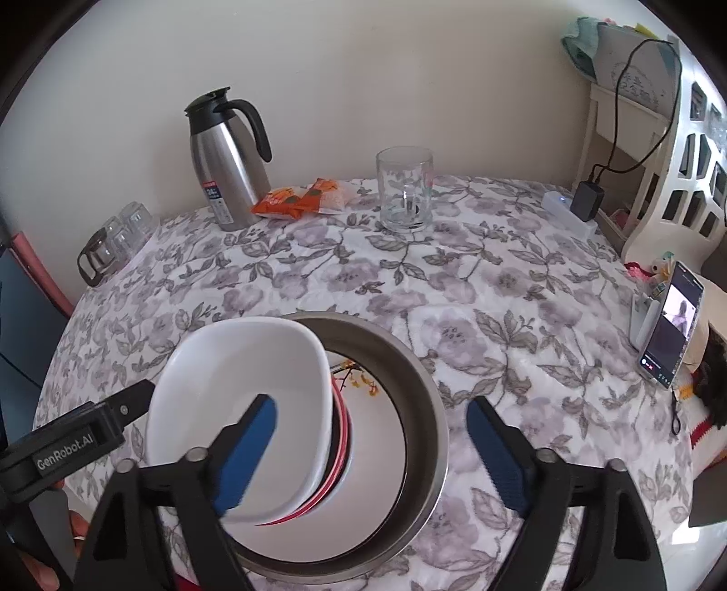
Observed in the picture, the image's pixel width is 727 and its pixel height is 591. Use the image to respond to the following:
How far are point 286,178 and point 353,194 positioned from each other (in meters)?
0.193

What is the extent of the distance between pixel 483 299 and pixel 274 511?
0.304 m

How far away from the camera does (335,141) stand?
0.484 meters

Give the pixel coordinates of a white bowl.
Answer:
(236, 409)

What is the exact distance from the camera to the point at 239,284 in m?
0.381

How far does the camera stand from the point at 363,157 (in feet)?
1.685

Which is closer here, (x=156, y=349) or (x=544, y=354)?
(x=544, y=354)

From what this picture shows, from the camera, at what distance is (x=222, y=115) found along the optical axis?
32.0 cm

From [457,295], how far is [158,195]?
0.773m

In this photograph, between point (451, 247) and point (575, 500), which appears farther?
point (451, 247)

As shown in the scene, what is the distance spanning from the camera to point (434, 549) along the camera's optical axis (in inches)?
6.81

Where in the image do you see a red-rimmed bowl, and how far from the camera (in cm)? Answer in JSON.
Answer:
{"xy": [338, 436], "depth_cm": 13.2}

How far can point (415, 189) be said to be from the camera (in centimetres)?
34.3

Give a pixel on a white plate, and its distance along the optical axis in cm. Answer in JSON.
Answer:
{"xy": [381, 431], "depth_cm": 19.4}

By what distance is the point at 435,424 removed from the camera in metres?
0.183

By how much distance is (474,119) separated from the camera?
426mm

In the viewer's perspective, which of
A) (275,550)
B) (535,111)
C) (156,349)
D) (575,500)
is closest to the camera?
(575,500)

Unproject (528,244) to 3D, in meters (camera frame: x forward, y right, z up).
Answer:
(0.364, 0.244, 0.116)

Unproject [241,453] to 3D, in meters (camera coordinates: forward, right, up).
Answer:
(0.078, -0.042, -0.044)

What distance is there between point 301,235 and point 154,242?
1.464ft

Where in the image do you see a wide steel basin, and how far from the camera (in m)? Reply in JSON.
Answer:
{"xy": [432, 409], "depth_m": 0.190}
